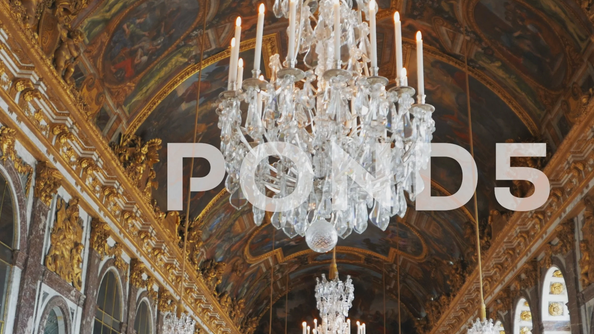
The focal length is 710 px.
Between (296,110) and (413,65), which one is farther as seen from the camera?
(413,65)

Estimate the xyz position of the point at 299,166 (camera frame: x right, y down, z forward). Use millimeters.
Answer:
(30, -9, 6538)

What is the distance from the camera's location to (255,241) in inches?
1033

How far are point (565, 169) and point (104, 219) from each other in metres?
8.54

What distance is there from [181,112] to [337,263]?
1774cm

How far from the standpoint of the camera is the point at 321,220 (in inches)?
279

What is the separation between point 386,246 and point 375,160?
21974 mm

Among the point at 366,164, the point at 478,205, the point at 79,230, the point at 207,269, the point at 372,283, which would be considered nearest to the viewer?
the point at 366,164

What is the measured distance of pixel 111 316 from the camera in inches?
552

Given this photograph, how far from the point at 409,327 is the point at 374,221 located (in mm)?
28513

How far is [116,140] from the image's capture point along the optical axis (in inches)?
546

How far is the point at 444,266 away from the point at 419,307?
7.65 meters

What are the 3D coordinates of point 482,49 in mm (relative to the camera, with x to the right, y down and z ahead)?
(3676, -2345, 13814)

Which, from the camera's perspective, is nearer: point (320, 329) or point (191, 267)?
point (320, 329)

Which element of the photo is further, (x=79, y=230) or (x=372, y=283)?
(x=372, y=283)

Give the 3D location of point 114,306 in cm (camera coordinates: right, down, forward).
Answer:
(-357, 276, 1423)

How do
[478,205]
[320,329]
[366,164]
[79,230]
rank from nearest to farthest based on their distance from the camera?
[366,164], [79,230], [320,329], [478,205]

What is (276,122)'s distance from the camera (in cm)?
691

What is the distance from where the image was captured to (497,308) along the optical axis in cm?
1762

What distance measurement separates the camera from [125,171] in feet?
45.3

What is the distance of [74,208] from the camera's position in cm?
1185

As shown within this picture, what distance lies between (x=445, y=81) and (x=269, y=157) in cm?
604

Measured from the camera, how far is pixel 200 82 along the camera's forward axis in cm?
1520
